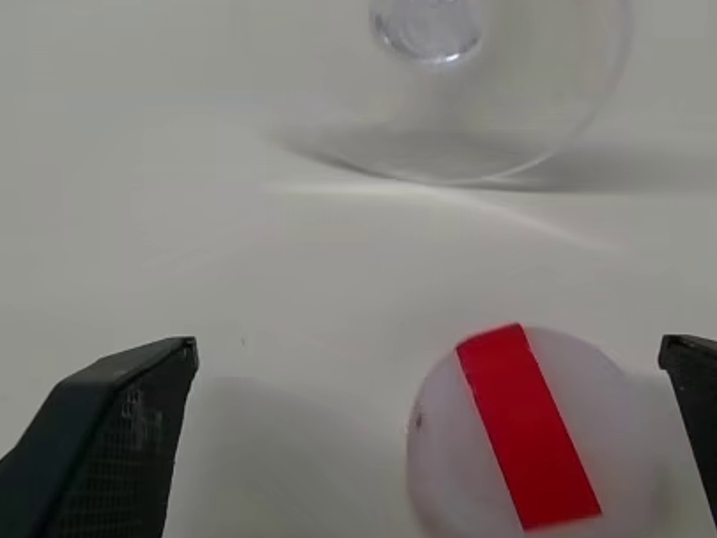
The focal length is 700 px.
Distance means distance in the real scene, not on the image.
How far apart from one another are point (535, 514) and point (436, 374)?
3.4 cm

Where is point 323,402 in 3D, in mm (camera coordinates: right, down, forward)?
(-6, 24, 121)

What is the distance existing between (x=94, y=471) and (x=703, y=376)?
7.4 centimetres

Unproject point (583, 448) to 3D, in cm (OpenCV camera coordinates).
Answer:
(3.5, 2.8, 10.6)

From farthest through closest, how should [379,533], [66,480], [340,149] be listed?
1. [340,149]
2. [379,533]
3. [66,480]

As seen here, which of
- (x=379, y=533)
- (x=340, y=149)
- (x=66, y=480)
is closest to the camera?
(x=66, y=480)

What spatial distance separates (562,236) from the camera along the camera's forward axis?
144mm

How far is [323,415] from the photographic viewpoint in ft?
0.393

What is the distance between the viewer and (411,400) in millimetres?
119

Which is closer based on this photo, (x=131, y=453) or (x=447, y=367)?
(x=131, y=453)

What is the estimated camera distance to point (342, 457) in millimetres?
114

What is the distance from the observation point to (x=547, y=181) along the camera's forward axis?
0.153m

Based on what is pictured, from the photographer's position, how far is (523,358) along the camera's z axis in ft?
0.356

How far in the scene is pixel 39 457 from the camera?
0.064 metres

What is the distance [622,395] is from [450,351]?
0.030 metres

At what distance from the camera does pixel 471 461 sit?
4.21 inches

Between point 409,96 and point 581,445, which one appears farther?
point 409,96

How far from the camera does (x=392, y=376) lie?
0.406 ft

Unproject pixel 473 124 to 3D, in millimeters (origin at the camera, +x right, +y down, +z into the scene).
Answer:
(27, -33, 163)

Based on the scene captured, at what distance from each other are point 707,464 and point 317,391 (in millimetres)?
63

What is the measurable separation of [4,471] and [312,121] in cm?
11.9

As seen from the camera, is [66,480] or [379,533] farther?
[379,533]
